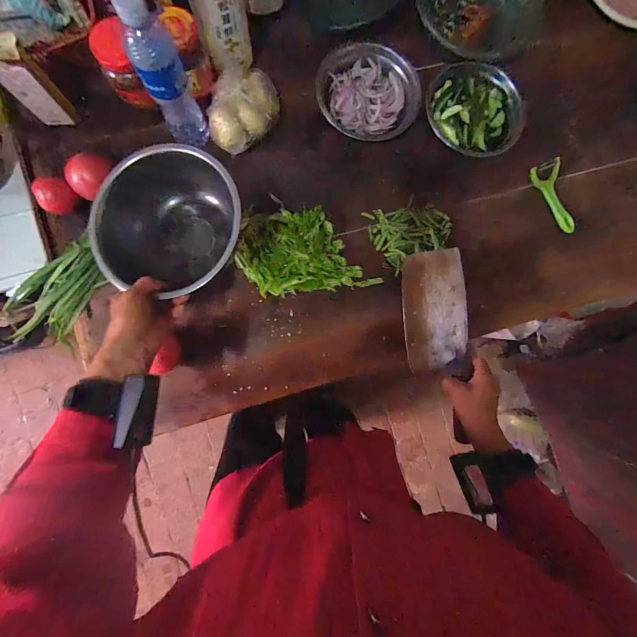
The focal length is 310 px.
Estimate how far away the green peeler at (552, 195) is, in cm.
61.0
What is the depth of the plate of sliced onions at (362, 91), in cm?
57.3
